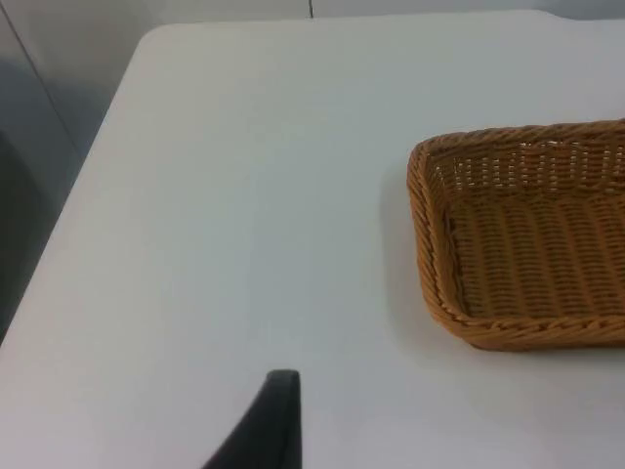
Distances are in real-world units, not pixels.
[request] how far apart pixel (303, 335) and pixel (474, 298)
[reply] Approximately 132 mm
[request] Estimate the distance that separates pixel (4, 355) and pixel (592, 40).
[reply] Approximately 661 mm
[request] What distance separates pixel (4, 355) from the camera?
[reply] Approximately 467 mm
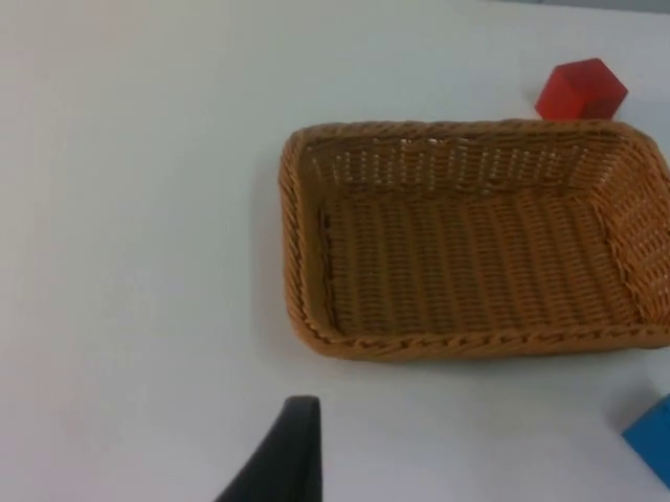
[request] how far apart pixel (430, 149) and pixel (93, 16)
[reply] Approximately 362 mm
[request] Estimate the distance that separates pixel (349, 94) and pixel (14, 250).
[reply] Approximately 312 mm
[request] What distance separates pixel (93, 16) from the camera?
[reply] Approximately 621 mm
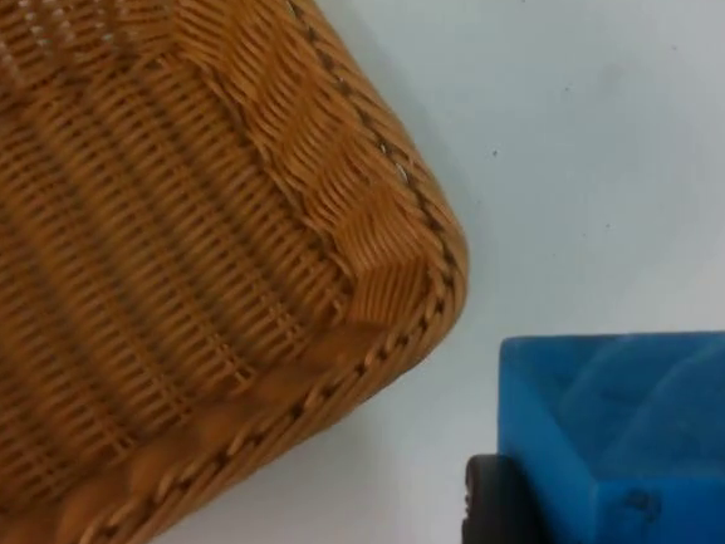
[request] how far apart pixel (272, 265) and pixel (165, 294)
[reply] Approximately 40 mm
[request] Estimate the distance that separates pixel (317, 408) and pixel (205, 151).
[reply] Approximately 126 mm
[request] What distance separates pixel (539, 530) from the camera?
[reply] Approximately 102 mm
